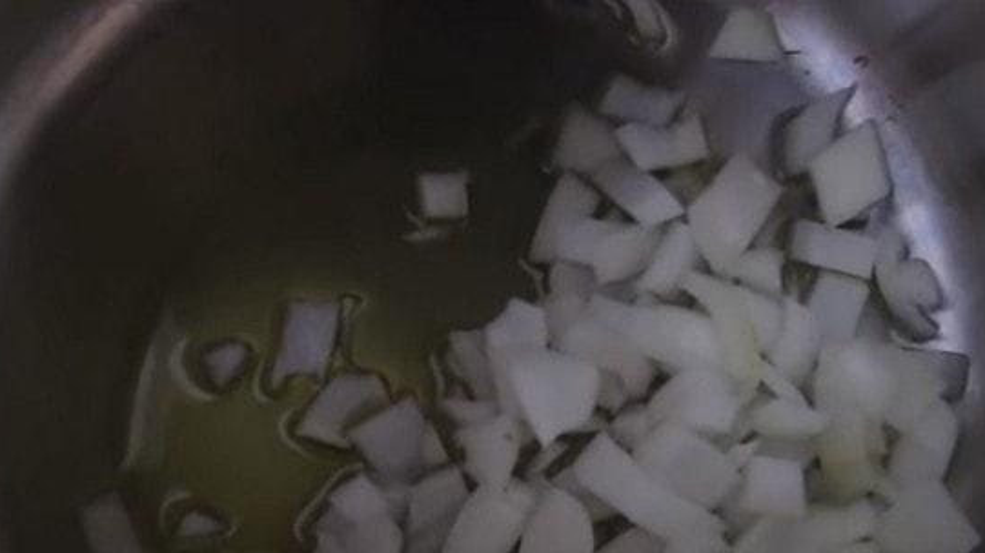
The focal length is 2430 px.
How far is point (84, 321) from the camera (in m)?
0.298
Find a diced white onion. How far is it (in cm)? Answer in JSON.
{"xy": [851, 175], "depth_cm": 30.1}
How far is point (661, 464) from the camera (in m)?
0.282
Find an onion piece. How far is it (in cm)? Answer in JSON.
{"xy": [638, 492], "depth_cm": 28.0}
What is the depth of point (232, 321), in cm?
29.6
